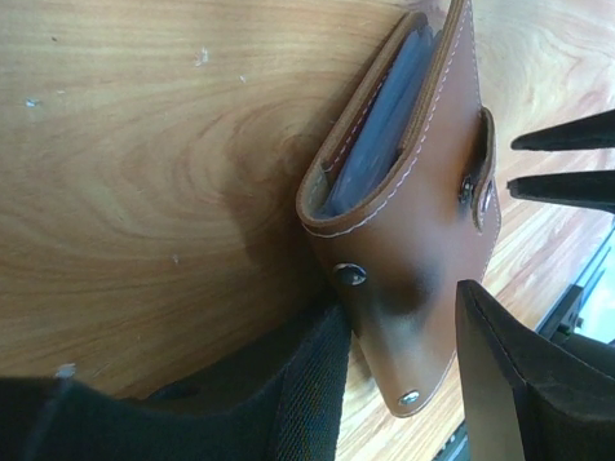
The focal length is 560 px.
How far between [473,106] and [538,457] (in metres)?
0.107

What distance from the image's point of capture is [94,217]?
89 mm

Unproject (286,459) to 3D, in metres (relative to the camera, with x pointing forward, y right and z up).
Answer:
(0.084, -0.003, -0.034)

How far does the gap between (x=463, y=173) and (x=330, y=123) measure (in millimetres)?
42

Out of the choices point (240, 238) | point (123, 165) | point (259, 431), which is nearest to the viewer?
point (259, 431)

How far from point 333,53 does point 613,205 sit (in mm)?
80

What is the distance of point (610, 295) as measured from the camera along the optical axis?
676 mm

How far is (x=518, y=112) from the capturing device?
9.02 inches

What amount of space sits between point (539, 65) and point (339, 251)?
0.180m

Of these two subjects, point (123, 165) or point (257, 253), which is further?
point (257, 253)

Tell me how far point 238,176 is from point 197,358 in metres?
0.037

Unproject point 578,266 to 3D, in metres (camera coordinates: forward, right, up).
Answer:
(0.477, 0.246, -0.033)

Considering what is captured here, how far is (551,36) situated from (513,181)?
130 mm

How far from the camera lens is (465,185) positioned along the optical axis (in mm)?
150

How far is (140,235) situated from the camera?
0.096 metres

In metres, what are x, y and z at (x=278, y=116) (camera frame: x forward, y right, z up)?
(0.114, -0.005, 0.023)

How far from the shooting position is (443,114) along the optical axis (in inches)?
4.70

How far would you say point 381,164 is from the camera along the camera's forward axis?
4.63 inches

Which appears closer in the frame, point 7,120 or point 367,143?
point 7,120

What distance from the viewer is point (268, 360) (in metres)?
0.093

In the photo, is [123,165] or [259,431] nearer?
[259,431]

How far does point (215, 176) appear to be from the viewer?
10.5 centimetres

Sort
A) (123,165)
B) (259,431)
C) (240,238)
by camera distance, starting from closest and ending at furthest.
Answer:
(259,431), (123,165), (240,238)
